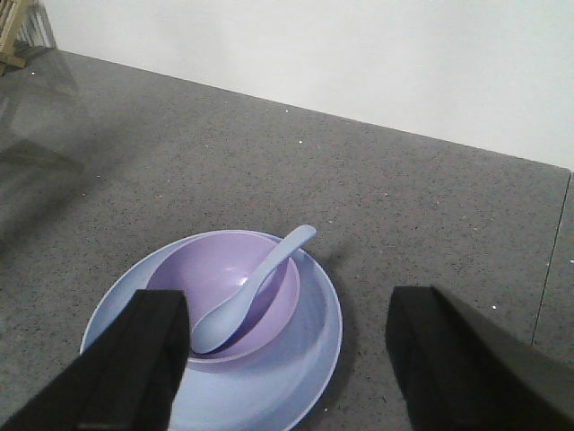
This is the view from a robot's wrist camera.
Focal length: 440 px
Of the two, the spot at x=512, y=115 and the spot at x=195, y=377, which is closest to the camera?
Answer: the spot at x=195, y=377
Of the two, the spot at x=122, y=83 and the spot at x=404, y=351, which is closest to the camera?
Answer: the spot at x=404, y=351
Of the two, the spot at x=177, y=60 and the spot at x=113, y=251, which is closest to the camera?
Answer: the spot at x=113, y=251
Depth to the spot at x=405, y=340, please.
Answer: 10.2 centimetres
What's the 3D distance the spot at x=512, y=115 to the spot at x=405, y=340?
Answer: 53.5 centimetres
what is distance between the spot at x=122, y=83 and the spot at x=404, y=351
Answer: 83.9 centimetres
